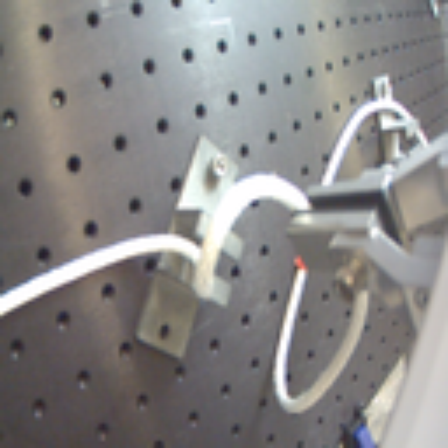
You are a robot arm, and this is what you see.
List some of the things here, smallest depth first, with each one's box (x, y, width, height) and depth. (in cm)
metal bracket: [136, 136, 106, 221], 18.8 cm
metal bracket: [371, 74, 49, 90], 30.4 cm

